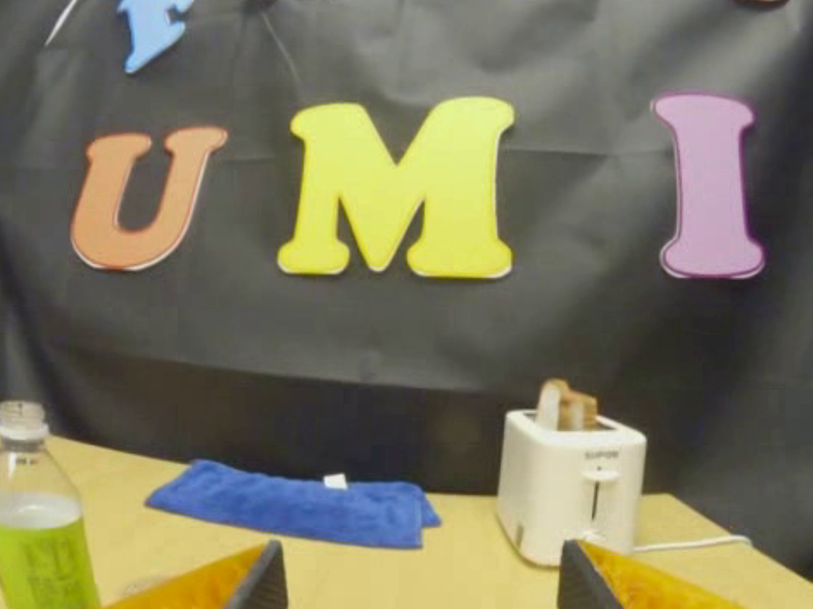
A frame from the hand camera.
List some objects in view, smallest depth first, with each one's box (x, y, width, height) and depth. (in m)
white toaster: [497, 411, 149, 155]; 0.517 m
blue towel: [147, 461, 293, 88]; 0.654 m
yellow letter M: [278, 97, 236, 182]; 0.808 m
orange letter U: [71, 126, 157, 145]; 0.894 m

